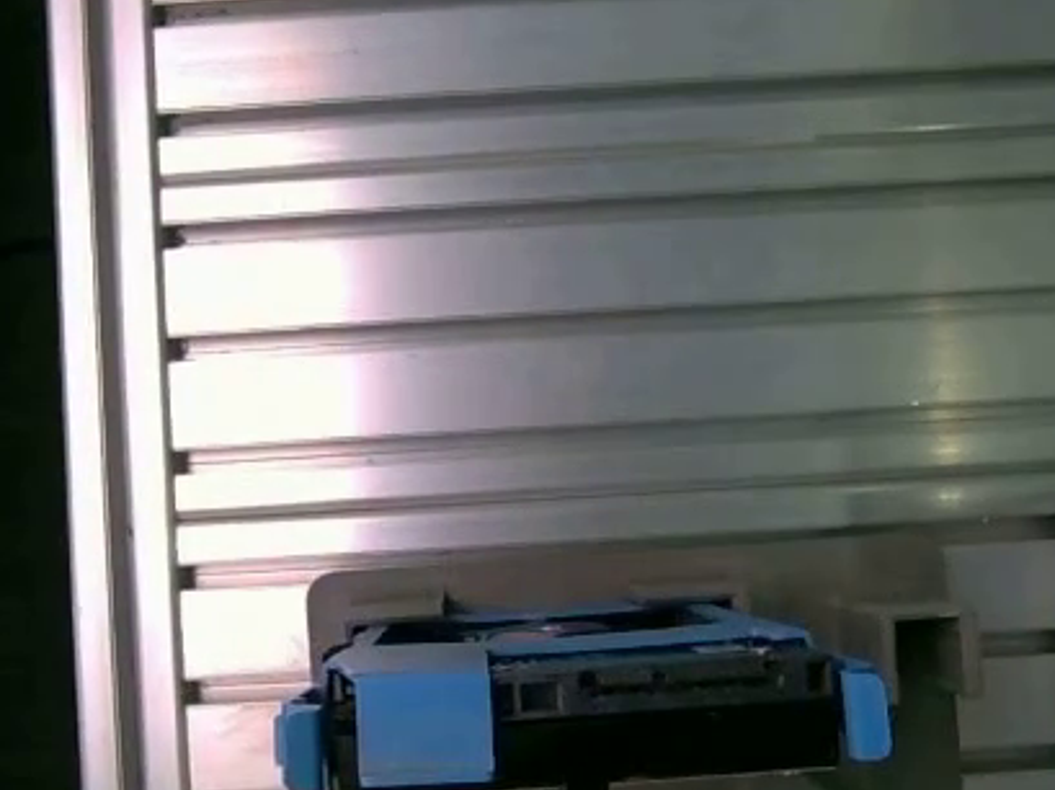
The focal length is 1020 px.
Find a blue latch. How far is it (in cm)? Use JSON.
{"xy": [867, 739], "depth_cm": 19.0}
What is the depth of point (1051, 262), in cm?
35.6
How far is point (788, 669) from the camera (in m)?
0.200
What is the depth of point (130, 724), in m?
0.356
